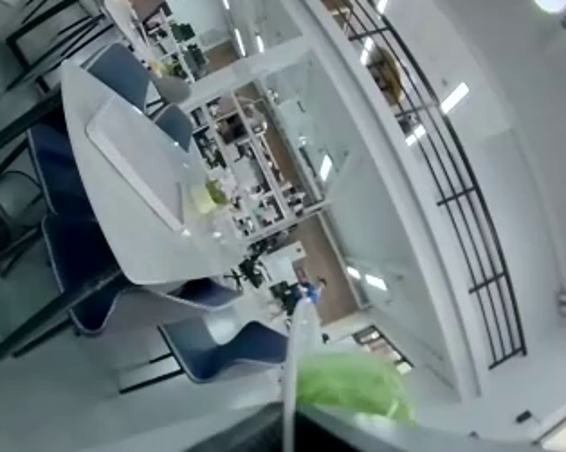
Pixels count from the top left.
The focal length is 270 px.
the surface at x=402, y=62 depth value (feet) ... 11.8
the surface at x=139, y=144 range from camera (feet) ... 2.6
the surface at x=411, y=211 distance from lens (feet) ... 10.5
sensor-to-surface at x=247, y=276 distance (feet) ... 14.6
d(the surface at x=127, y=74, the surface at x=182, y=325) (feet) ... 3.5
